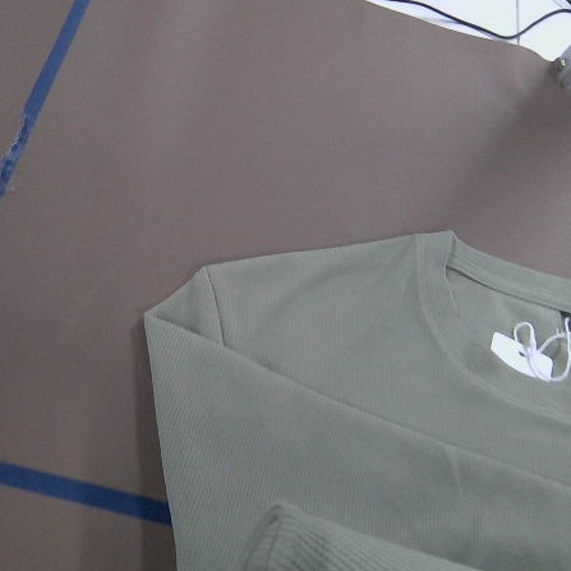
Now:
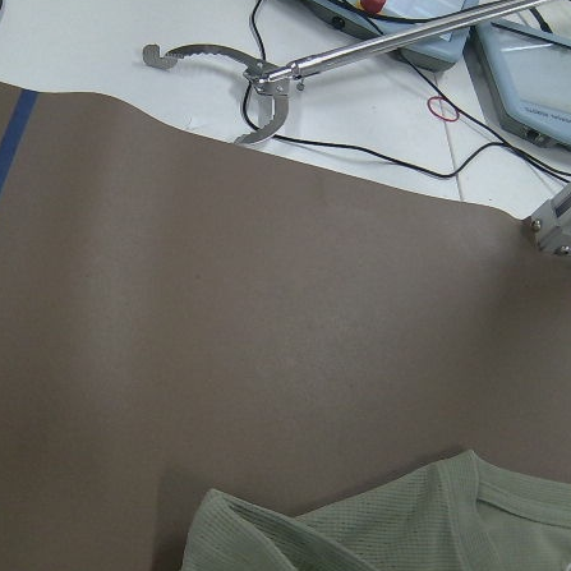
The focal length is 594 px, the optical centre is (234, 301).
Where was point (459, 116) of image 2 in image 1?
out of view
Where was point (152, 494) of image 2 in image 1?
[187, 221]
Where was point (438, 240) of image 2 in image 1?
[464, 71]
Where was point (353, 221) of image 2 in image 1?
[385, 48]
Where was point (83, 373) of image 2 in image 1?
[143, 135]
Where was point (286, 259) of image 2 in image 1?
[319, 72]
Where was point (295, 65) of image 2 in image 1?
out of view
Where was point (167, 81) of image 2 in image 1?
out of view
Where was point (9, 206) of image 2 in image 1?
[96, 10]
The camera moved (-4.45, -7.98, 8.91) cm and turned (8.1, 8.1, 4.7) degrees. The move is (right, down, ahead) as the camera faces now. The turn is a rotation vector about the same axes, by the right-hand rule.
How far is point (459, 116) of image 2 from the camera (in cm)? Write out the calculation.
Same point in image 1: out of view, so can't triangulate
Estimated depth ≈ 70.2 cm
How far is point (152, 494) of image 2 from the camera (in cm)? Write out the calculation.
Same point in image 1: (187, 221)
Lens distortion: small
Without the rotation = (187, 221) rotated by (-8.1, -8.1, -4.7) degrees = (99, 312)
Parallax in y = 312 − 494 = -182 px
Pixels from centre = 312 − 301 = 11 px
Depth = (focal length × move down − pixels from centre × move ahead) / parallax = (594 × (-7.98) − 11 × 8.91) / (-182) = (-4740.12 − 98.01) / (-182) = -4838.13 / (-182) = 26.6 cm
